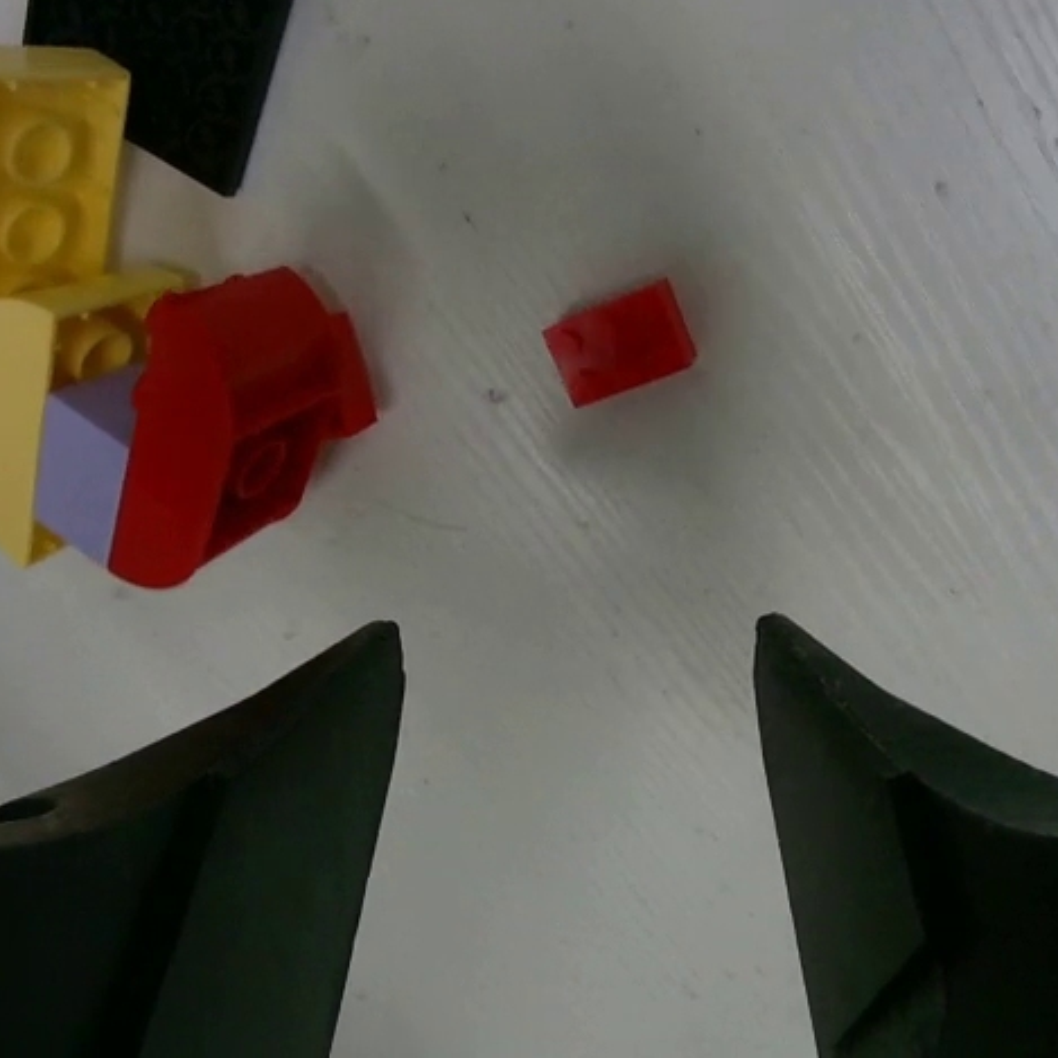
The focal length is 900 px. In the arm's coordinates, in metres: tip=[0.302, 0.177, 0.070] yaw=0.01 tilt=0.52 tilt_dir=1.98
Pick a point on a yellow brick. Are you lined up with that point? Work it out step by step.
Yellow brick: at (25, 120)
Where the gripper would land: (630, 536)
Error right in the picture ≈ -0.098 m
Error up in the picture ≈ 0.081 m
Picture right, in the arm's axes = (cos(yaw), sin(yaw)) = (cos(0.01), sin(0.01)) = (1.000, 0.010)
Picture up, in the arm's axes = (-sin(yaw), cos(yaw)) = (-0.010, 1.000)
Move = error right × picture right + error up × picture up = -0.098 × (1.000, 0.010) + 0.081 × (-0.010, 1.000) = (-0.099, 0.080) m
New position = tip + move = (0.302, 0.177) + (-0.099, 0.080) = (0.203, 0.257) m
Distance to move = √((-0.099)² + 0.080²) = 0.127 m
Lined up (within 0.02 m)? 0.127 ≥ 0.02, so no
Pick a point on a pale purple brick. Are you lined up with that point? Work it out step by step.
Pale purple brick: at (91, 413)
Where the gripper would land: (630, 536)
Error right in the picture ≈ -0.092 m
Error up in the picture ≈ 0.032 m
Picture right, in the arm's axes = (cos(yaw), sin(yaw)) = (cos(0.01), sin(0.01)) = (1.000, 0.010)
Picture up, in the arm's axes = (-sin(yaw), cos(yaw)) = (-0.010, 1.000)
Move = error right × picture right + error up × picture up = -0.092 × (1.000, 0.010) + 0.032 × (-0.010, 1.000) = (-0.092, 0.031) m
New position = tip + move = (0.302, 0.177) + (-0.092, 0.031) = (0.210, 0.208) m
Distance to move = √((-0.092)² + 0.031²) = 0.097 m
Lined up (within 0.02 m)? 0.097 ≥ 0.02, so no
